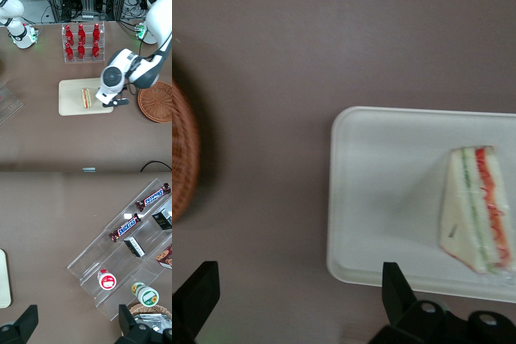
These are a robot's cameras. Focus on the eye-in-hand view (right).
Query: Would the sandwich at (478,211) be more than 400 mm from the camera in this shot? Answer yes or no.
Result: no
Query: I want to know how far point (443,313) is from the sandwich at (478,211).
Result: 233 mm
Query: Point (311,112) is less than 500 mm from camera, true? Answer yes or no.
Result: yes
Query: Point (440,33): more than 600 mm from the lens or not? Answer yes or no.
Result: no
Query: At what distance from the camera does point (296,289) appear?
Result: 454 mm
